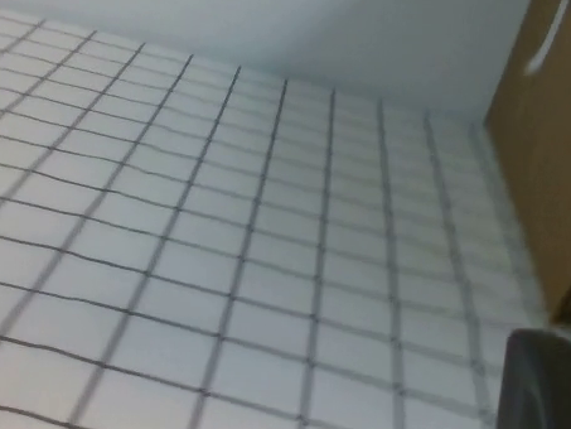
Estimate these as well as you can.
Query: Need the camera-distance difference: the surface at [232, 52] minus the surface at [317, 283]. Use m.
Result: The gap is 0.283 m.
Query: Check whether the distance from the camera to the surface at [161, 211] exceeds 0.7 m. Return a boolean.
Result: false
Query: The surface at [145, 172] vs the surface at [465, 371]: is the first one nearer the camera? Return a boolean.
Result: false
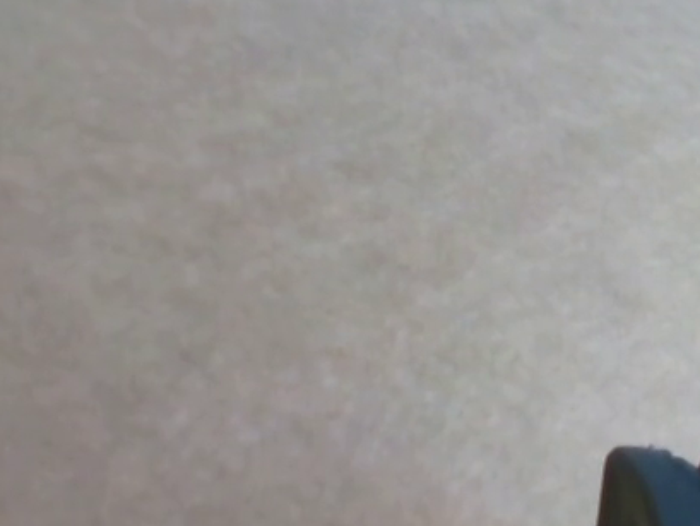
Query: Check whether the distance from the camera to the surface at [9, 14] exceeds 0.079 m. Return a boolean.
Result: true
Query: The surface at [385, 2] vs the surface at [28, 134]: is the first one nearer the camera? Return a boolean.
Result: false
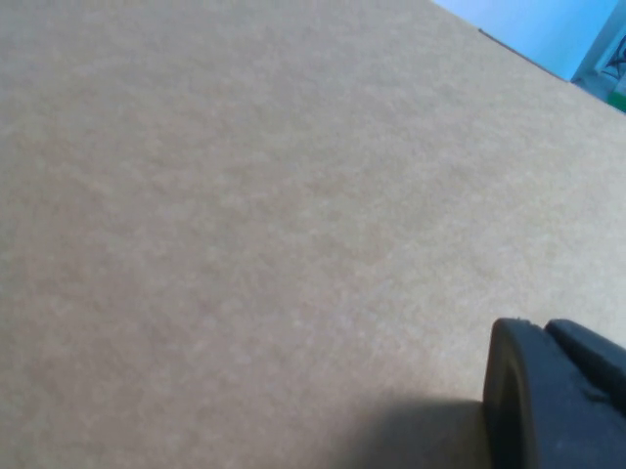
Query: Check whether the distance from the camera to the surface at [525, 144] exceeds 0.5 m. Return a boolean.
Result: false
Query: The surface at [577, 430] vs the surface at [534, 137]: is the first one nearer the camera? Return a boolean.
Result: true
